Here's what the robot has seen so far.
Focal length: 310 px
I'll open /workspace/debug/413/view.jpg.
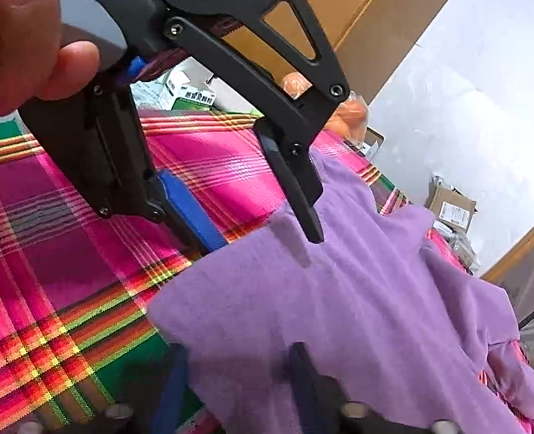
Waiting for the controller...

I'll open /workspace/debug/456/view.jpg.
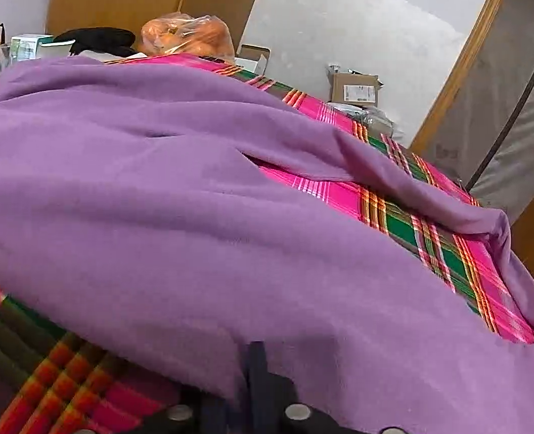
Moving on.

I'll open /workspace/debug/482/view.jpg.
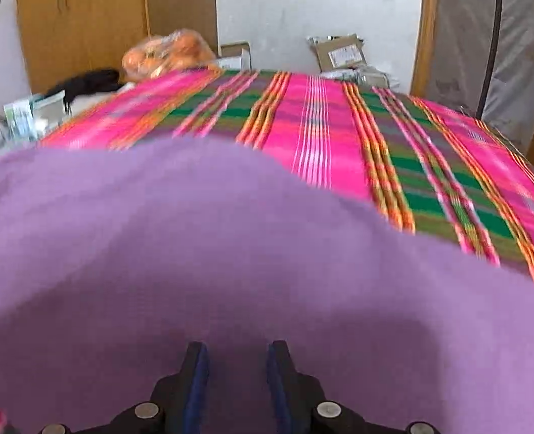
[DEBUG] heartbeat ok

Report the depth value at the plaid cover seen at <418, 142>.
~34.9 centimeters
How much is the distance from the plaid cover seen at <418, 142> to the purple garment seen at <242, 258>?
~30.4 centimeters
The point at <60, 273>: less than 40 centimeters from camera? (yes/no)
yes
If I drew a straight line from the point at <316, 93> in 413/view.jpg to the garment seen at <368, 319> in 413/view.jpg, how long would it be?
~13.3 centimeters
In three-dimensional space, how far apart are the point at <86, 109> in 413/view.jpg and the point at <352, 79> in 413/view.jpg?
~121.5 centimeters
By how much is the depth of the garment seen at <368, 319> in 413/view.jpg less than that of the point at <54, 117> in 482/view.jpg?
41.4 centimeters
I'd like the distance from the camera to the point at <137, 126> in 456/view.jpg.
~21.4 centimeters
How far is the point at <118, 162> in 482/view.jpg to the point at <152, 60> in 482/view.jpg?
~73.9 centimeters
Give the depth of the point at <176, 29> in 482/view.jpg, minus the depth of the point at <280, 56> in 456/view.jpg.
-30.5 centimeters
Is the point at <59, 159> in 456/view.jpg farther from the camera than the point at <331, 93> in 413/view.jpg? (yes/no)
yes
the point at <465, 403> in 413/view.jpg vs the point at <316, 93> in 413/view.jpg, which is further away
the point at <465, 403> in 413/view.jpg
